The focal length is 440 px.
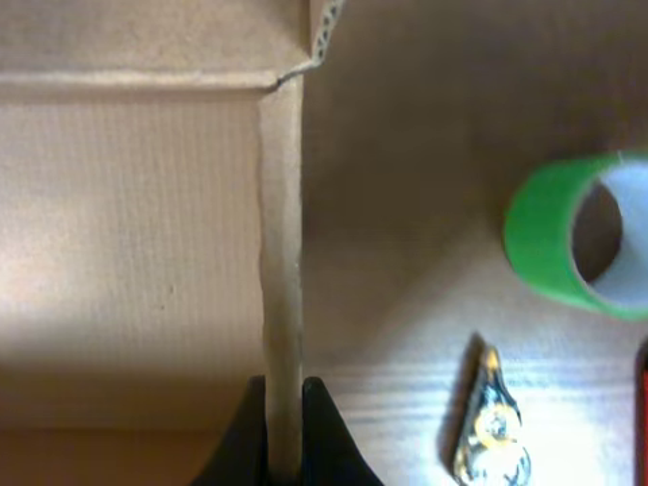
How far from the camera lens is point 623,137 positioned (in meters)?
0.296

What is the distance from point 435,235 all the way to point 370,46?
12.1 cm

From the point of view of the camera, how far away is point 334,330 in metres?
0.269

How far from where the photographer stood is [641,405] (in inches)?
12.17

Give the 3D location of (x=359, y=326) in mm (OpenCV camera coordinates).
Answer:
(21, 51, 272)

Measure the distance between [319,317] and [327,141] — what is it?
0.349 feet

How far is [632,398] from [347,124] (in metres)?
0.265

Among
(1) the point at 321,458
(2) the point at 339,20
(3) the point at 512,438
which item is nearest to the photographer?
(1) the point at 321,458

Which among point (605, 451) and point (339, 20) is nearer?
point (339, 20)

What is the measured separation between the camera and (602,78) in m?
0.291

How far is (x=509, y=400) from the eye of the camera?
282mm

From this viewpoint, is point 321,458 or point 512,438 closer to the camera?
point 321,458

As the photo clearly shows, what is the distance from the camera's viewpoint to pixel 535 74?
28.3 centimetres

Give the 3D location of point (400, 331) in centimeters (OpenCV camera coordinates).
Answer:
(4.7, 5.5, 27.7)

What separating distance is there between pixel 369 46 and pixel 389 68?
1.8 centimetres

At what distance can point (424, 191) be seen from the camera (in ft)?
0.900

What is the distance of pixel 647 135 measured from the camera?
0.298 metres
